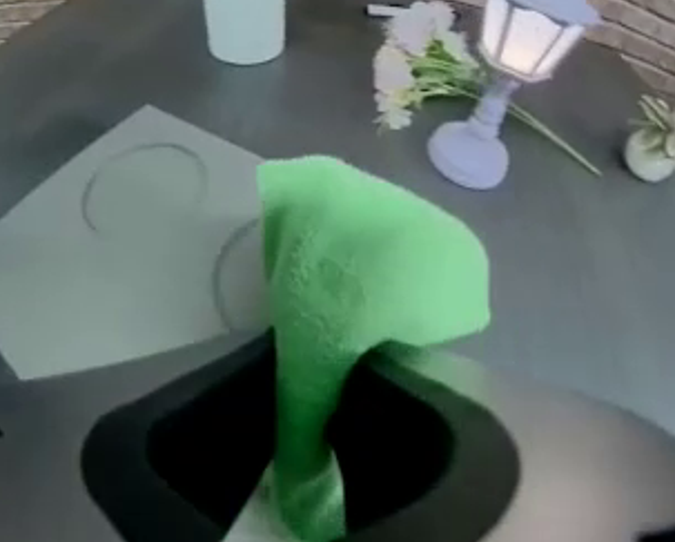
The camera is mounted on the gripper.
Prompt: How far off is the spot at pixel (339, 391) from whoever took this picture? Reply in plain English.
Response: Estimated at 10.1 cm.

Prompt: Which object has the greater depth, the spot at pixel (34, 170) or the spot at pixel (246, 288)? Reply in plain English.
Response: The farther one is the spot at pixel (34, 170).

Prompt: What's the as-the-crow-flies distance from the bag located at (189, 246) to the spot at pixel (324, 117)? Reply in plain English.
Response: I can't see the bag here.

Prompt: Tell me the distance from the camera to the small lamp. Reply in plain English.
Response: About 19.2 cm from the camera.

